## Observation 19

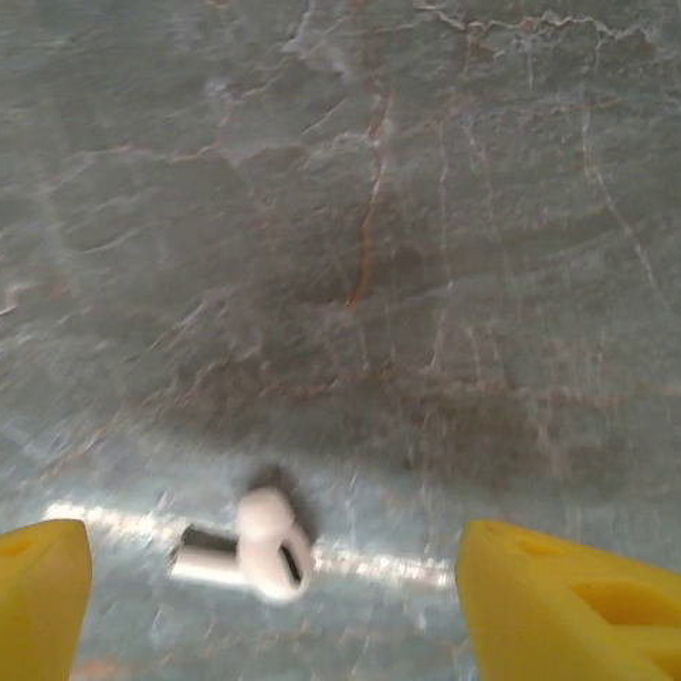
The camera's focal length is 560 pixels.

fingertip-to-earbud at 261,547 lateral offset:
Left 0.002m.
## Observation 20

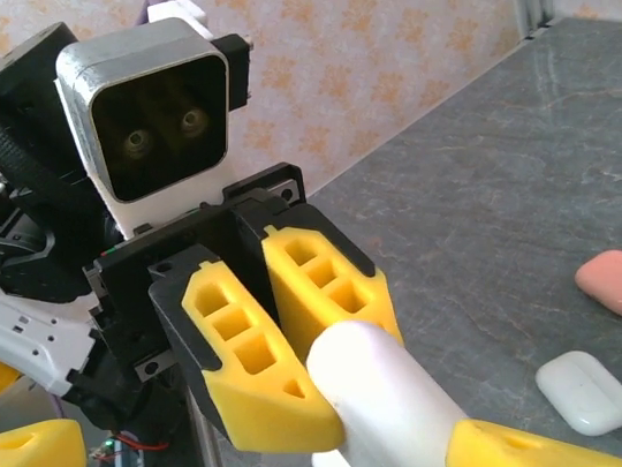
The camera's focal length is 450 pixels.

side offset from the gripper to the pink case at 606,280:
Right 0.276m.
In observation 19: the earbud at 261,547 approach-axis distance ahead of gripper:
0.015m.
